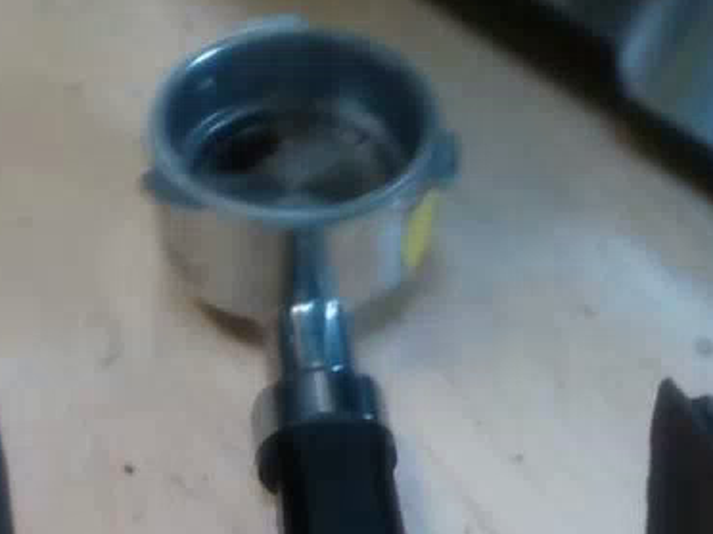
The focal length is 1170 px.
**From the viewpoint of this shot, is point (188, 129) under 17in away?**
yes

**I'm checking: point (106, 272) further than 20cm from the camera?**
yes

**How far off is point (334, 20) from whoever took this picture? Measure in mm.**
approx. 312mm

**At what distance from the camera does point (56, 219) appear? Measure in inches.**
approx. 10.3in

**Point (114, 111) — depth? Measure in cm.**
approx. 28.2cm

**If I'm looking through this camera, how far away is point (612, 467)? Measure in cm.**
approx. 23.8cm

